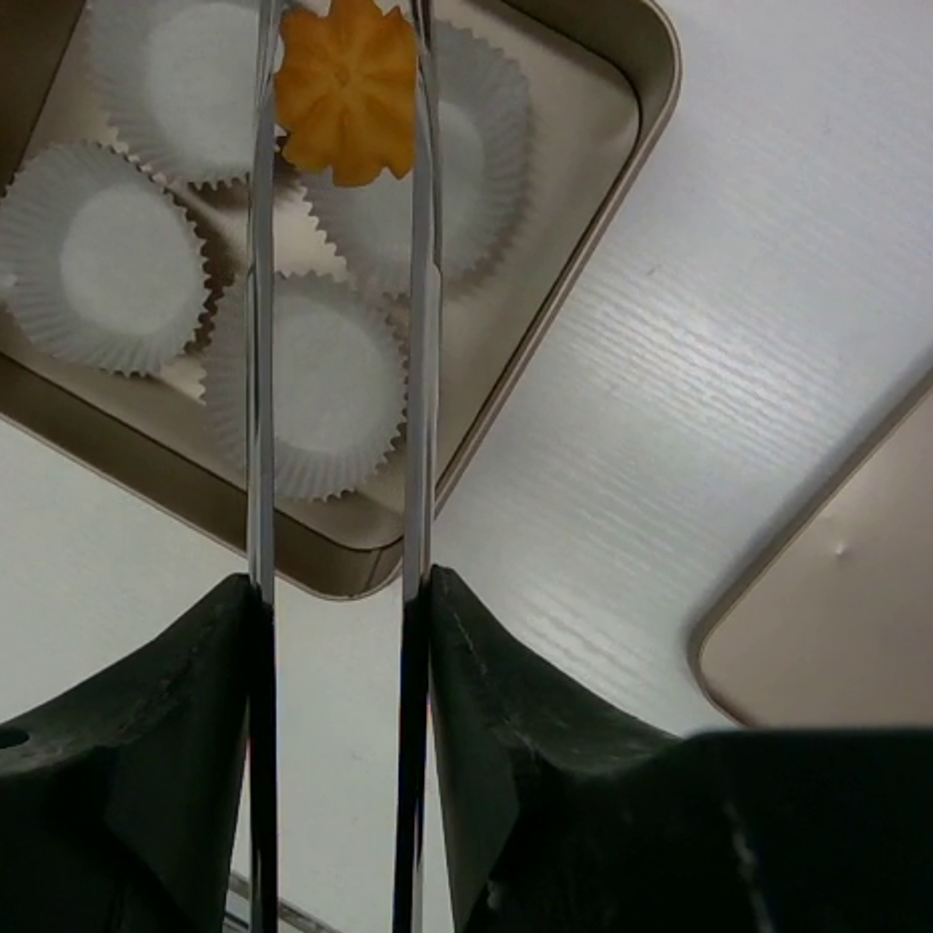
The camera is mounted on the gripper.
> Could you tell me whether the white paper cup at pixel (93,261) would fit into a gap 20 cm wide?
yes
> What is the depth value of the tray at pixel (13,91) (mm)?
250 mm
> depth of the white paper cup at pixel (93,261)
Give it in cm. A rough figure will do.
28 cm
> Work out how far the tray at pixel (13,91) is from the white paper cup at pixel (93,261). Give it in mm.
57 mm
